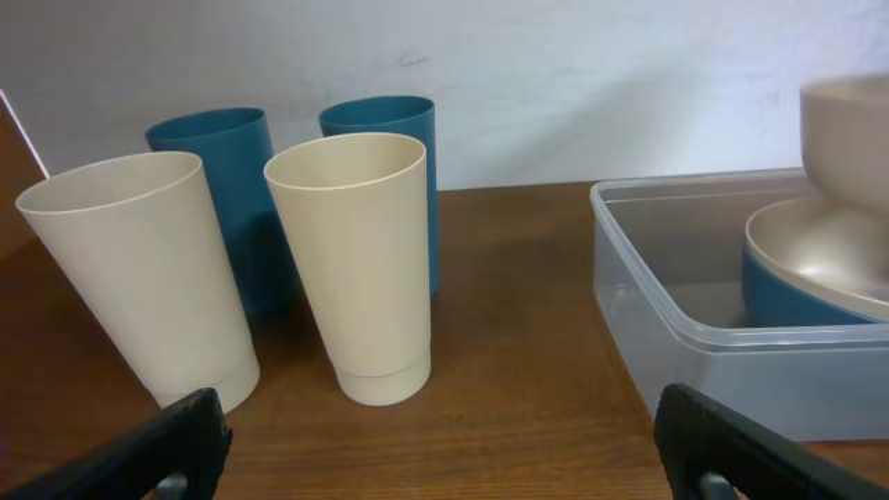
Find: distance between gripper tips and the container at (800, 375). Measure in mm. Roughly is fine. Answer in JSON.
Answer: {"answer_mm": 222}
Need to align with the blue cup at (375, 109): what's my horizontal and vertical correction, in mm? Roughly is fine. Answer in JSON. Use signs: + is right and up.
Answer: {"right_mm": -59, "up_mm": 13}
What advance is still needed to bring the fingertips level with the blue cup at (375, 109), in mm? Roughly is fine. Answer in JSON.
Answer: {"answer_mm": 320}
